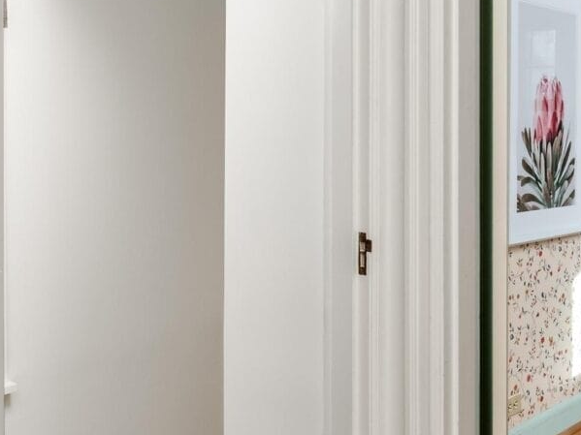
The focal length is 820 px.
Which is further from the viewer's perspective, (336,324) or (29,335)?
(29,335)

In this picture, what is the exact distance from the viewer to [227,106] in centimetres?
192

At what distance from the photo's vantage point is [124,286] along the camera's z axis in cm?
309

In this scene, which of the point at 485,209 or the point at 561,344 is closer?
the point at 485,209

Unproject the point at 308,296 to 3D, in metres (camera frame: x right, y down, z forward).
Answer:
(0.04, 0.17, 1.78)

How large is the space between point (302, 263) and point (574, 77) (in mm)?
2180

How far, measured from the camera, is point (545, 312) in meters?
3.29

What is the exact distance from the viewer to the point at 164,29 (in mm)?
3112

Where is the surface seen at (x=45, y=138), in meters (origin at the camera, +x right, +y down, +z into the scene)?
(-0.82, -0.28, 2.89)

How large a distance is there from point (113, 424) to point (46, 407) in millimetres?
261

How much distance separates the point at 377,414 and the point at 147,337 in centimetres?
176

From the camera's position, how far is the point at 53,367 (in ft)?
9.73

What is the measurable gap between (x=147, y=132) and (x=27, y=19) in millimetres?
571

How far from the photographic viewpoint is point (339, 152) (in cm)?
155

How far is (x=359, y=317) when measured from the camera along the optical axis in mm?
1543

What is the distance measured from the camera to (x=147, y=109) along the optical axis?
10.1ft

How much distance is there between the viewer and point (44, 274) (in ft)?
9.62

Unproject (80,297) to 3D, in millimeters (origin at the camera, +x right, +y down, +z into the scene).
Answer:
(-714, 267, 2980)

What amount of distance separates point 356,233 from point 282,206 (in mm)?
323

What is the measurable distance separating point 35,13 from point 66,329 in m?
1.08
